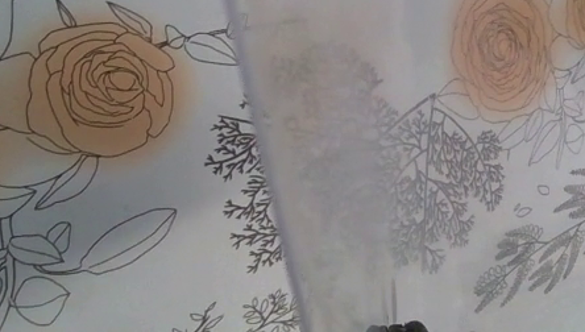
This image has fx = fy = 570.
### Say the depth of the spot at pixel column 83, row 88. Tell me briefly.
It's about 11.5 cm away.

### Give me the depth of the spot at pixel column 323, row 140. Tell me briefly.
I'd say 13.8 cm.

### quick q: the spot at pixel column 455, row 306 farther from cam than the spot at pixel column 11, row 30?
Yes

### Report the depth value at the spot at pixel column 177, row 268. Tell me briefly.
Somewhere near 12.6 cm.

### Give the 3D distance separating the spot at pixel column 83, row 88 and the spot at pixel column 493, row 281. Tell me briefly.
Roughly 12.1 cm.

### depth of the spot at pixel column 460, row 175
Tell me briefly.
15.4 cm from the camera.

### Estimate the camera's range to the spot at pixel column 493, row 281. Tell me briefly.
About 16.4 cm.

### Please give distance of the spot at pixel column 177, row 268 from the spot at pixel column 455, row 306. Tell me briefly.
Just about 7.9 cm.

